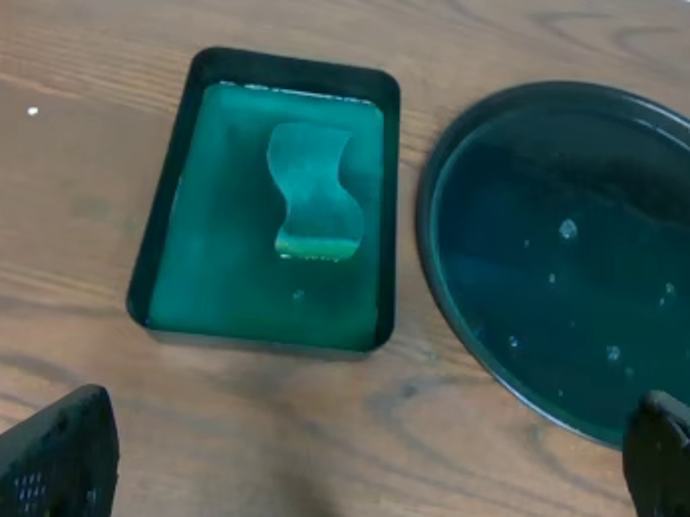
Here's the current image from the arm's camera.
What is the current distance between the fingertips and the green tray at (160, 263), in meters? The fingertips are 0.431 meters from the green tray at (160, 263).
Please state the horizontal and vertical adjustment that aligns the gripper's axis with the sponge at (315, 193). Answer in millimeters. Aligning the claw with the sponge at (315, 193) in the gripper's frame takes 46 millimeters to the left and 159 millimeters down.
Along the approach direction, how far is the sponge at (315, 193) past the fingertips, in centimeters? I'd say 39.8 centimeters.
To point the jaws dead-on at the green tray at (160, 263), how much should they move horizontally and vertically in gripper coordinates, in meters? The alignment correction needed for the green tray at (160, 263) in gripper coordinates is 0.162 meters to the left and 0.194 meters down.
